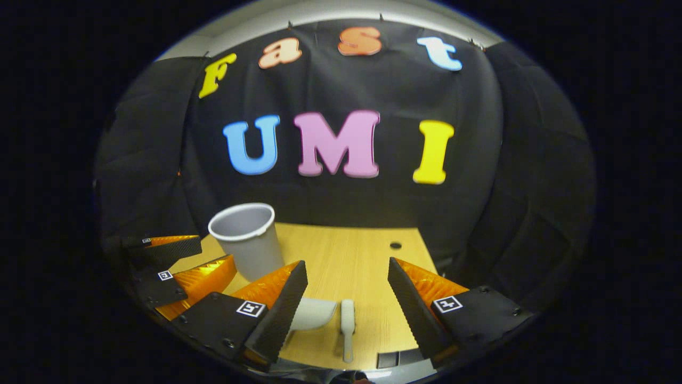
Is the surface at [429, 309] nearer to the point the photo was taken from than the surface at [267, 292]? (yes/no)
Yes

For this image, determine the depth of the surface at [452, 306]. I need it in mm.
Looks like 57 millimeters.

What is the direct line distance between the surface at [267, 292] and the surface at [429, 309] in mm?
approx 94 millimeters

Is the separation between the surface at [414, 317] and the camera under 41 millimeters? (yes/no)
No

